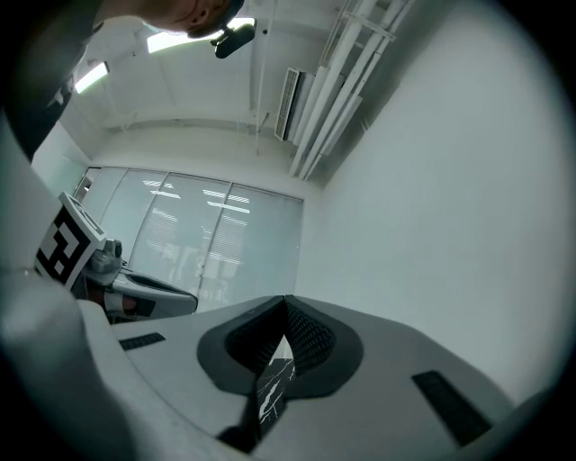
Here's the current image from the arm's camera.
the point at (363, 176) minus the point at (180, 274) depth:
-0.8ft
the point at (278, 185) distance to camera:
6.5ft
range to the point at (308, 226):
6.1ft
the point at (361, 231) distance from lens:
3.3ft
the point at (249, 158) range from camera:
6.6ft
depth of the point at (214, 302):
4.4ft
